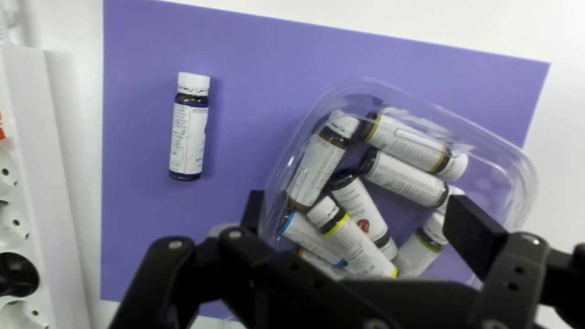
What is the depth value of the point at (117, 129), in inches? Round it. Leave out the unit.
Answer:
11
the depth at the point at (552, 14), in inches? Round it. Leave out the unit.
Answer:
9
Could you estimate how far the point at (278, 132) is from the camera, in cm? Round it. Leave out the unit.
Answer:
26
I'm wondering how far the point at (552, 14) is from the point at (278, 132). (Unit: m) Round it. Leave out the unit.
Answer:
0.21
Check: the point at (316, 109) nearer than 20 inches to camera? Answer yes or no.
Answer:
yes
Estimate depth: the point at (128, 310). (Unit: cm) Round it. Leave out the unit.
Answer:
8
